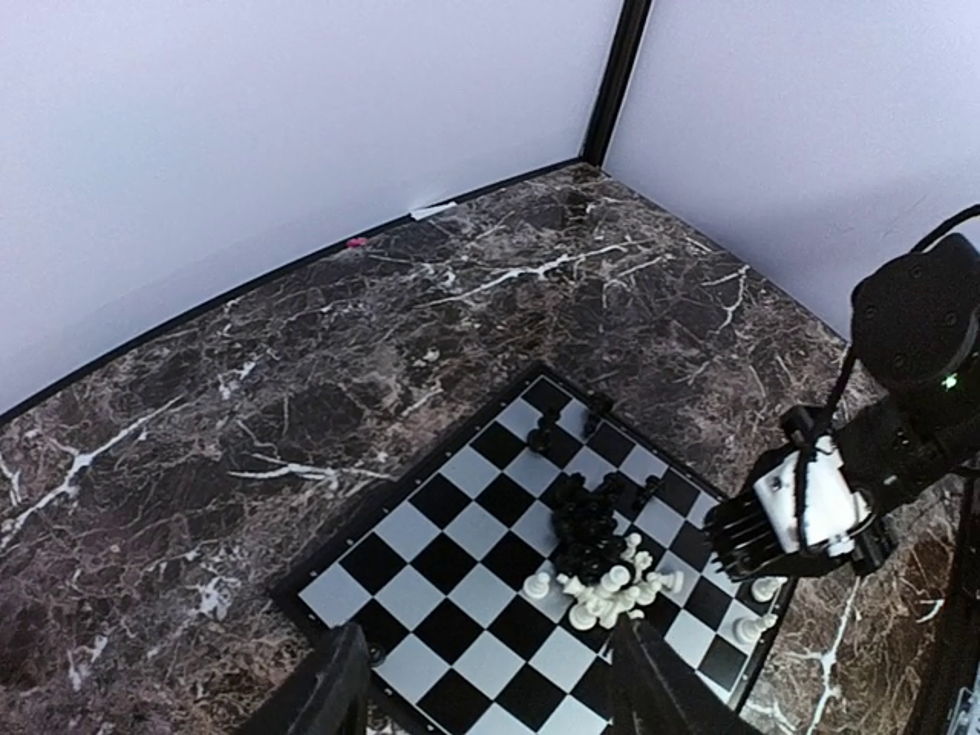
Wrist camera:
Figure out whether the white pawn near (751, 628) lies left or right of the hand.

right

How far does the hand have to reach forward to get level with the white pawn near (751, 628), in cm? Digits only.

14.0

